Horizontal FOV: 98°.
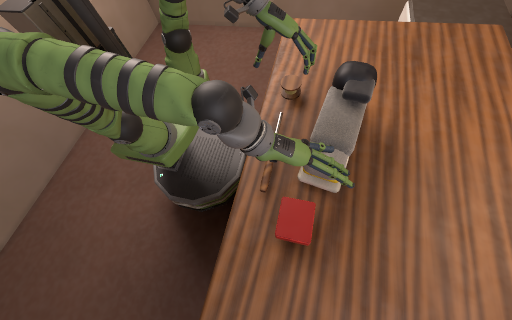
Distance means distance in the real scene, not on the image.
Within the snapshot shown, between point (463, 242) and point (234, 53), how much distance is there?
2.297 m

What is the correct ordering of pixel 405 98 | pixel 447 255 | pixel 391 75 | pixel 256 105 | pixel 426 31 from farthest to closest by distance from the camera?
pixel 256 105
pixel 426 31
pixel 391 75
pixel 405 98
pixel 447 255

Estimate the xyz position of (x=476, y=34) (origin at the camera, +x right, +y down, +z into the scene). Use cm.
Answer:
(104.0, -59.2, 104.9)

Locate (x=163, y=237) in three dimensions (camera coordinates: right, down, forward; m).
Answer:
(-0.628, 0.526, 1.510)

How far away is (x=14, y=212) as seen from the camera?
1.632 metres

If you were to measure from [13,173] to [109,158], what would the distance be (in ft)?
1.920

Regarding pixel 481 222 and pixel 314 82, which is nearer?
pixel 481 222

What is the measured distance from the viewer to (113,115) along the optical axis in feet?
2.067

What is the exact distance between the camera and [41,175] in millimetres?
1763

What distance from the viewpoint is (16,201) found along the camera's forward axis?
1.633 m

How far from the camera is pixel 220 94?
293 millimetres

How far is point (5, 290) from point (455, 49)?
293.7 cm

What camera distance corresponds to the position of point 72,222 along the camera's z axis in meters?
1.634

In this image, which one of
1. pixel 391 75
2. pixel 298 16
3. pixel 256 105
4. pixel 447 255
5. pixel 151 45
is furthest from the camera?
pixel 151 45

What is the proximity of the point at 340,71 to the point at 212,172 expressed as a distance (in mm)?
940

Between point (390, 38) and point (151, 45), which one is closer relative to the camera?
point (390, 38)

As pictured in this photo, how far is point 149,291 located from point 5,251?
1.165 metres

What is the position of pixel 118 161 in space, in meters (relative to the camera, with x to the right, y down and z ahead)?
(-1.139, 0.012, 1.842)

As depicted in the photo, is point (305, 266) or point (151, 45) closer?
point (305, 266)

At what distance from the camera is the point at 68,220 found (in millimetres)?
1645

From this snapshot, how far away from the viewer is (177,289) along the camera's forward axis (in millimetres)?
1354

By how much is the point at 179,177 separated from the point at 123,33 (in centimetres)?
186.7

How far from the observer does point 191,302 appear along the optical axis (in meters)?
1.314
